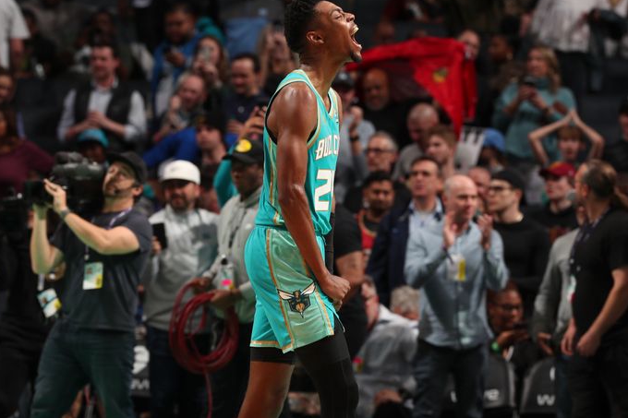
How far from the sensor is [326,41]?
952cm

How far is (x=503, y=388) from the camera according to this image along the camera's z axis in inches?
632

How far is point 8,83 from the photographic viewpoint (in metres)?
21.1

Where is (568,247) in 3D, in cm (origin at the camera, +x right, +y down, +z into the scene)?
(141, 21, 1475)

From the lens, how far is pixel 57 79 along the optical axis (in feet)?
79.9

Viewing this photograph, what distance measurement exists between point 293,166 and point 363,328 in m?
5.59

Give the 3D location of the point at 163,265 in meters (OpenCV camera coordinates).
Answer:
(-0.86, 0.32, 15.24)

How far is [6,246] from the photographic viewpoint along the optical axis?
50.0ft

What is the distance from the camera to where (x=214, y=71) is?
68.7 feet

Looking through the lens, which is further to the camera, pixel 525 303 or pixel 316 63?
pixel 525 303

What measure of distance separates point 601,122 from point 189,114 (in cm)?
463

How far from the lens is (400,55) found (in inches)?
885

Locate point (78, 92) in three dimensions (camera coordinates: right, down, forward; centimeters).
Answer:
(-194, -96, 2208)

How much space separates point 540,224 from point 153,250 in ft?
12.9

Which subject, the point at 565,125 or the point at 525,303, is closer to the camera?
the point at 525,303

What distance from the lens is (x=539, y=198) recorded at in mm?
20949

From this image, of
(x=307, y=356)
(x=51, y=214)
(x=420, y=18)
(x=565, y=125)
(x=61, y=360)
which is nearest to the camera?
(x=307, y=356)

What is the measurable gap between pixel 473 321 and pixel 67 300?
9.42 ft

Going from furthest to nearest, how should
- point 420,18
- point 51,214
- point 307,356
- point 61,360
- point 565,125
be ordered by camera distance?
point 420,18, point 565,125, point 51,214, point 61,360, point 307,356

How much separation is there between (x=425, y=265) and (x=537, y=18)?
958 cm

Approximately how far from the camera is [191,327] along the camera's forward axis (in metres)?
14.5

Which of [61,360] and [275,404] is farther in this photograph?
[61,360]

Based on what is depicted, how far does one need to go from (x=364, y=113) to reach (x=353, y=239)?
304 inches
